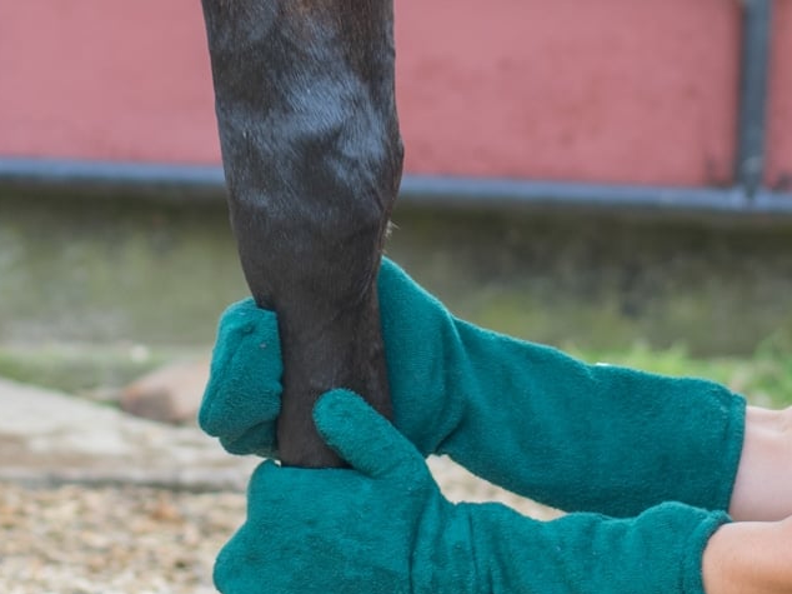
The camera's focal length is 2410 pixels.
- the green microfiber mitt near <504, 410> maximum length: 1.0 feet
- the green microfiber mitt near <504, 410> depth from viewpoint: 4.4 feet
